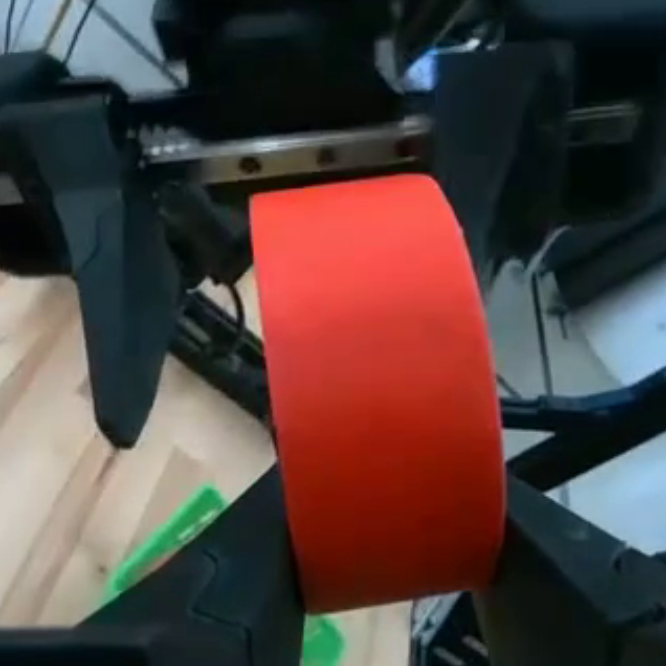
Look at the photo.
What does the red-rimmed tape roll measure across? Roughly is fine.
approx. 0.03 m
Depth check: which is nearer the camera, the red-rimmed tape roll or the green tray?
the red-rimmed tape roll
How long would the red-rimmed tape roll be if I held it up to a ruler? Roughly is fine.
approx. 0.06 m
